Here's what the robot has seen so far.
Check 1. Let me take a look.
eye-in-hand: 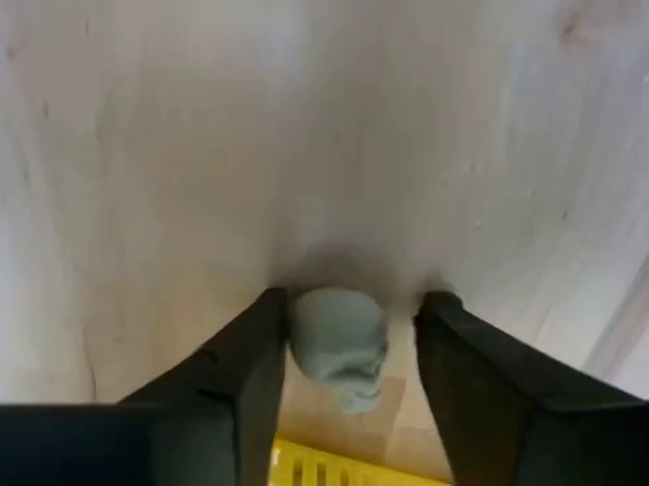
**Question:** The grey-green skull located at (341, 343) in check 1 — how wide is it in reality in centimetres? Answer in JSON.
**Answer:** {"value_cm": 2}

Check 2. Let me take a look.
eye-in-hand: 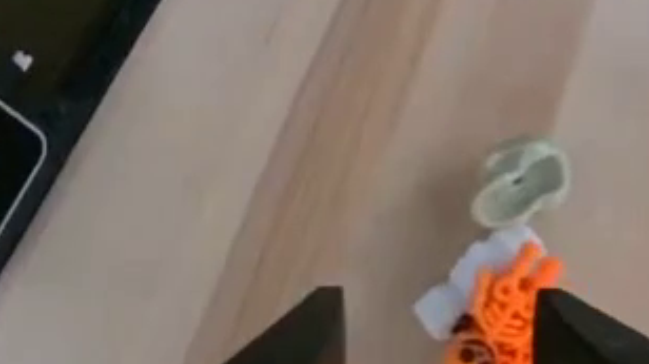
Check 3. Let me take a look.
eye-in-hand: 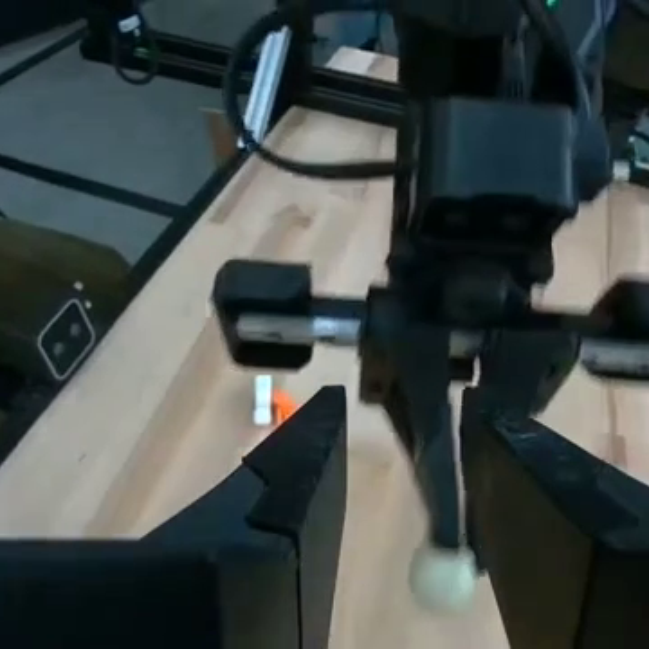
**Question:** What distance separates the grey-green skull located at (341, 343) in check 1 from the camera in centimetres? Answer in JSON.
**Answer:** {"value_cm": 9}

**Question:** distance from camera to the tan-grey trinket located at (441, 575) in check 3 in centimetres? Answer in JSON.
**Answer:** {"value_cm": 18}

